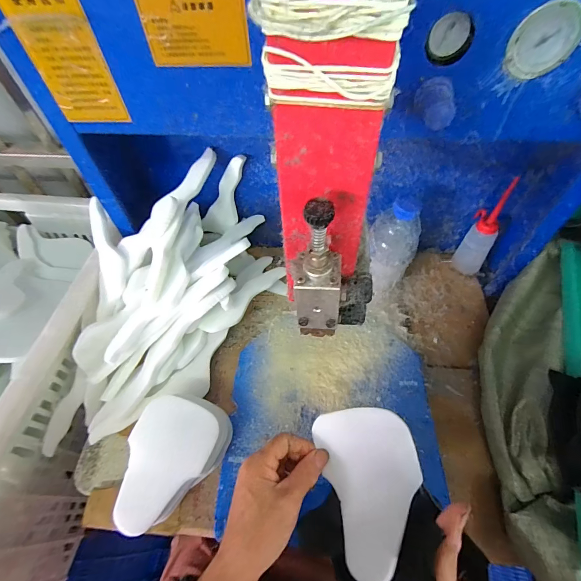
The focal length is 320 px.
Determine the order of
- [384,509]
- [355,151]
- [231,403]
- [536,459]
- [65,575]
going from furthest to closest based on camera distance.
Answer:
[65,575], [231,403], [536,459], [384,509], [355,151]

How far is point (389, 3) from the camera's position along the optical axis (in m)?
0.13

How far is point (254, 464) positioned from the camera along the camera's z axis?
1.034 feet

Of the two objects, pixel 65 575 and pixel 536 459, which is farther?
pixel 65 575

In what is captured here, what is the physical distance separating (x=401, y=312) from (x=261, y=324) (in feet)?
0.83

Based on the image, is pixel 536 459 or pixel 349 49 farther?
pixel 536 459

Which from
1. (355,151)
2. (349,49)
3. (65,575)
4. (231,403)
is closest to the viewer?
(349,49)

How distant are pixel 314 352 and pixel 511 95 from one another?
0.41m

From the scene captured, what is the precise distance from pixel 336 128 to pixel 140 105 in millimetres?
300

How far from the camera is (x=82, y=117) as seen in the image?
38.7 cm

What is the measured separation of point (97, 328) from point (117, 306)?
43 millimetres

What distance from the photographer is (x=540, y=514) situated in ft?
1.22

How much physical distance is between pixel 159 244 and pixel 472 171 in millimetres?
503

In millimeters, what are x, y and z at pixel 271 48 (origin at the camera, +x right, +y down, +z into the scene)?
(-9, -111, 149)

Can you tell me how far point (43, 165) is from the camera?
0.66m

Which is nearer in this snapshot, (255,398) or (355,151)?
(355,151)

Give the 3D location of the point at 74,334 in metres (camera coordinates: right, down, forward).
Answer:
(-0.329, 0.068, 0.495)

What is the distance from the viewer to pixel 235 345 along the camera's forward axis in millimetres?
562

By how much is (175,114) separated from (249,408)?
0.41m

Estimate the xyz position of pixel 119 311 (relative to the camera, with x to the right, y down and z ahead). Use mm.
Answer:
(-274, 34, 520)

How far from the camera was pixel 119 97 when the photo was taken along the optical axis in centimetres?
36.4

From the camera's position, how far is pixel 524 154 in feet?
1.58

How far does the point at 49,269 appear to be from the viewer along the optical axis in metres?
0.63
